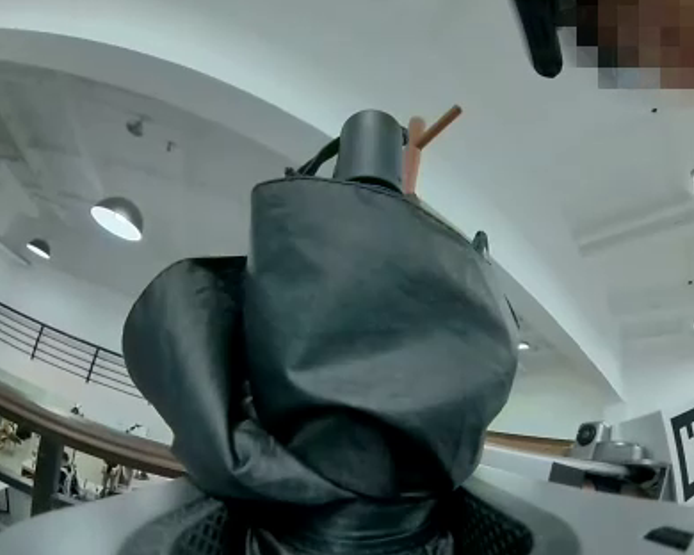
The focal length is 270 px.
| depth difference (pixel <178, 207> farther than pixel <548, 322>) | 5.6ft |
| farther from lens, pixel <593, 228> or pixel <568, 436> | Pixel <568, 436> |
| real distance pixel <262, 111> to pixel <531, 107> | 5.5ft |
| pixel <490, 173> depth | 6.1ft |
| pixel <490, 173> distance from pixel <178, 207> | 13.0ft |
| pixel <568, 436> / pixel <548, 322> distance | 12.1ft |
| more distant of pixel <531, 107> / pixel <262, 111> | Pixel <531, 107> |
